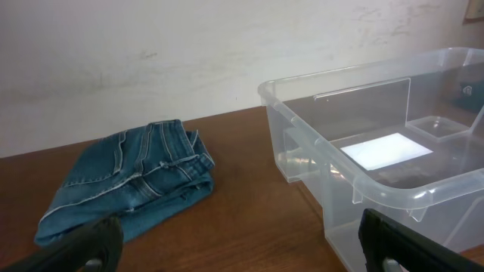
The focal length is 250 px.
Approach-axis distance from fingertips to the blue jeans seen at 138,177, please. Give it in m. Approx. 0.185 meters.
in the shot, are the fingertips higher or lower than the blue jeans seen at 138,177 Lower.
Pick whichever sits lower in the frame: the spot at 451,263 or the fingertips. The spot at 451,263.
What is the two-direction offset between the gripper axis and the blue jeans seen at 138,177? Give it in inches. 5.2 inches to the left and 4.4 inches down.
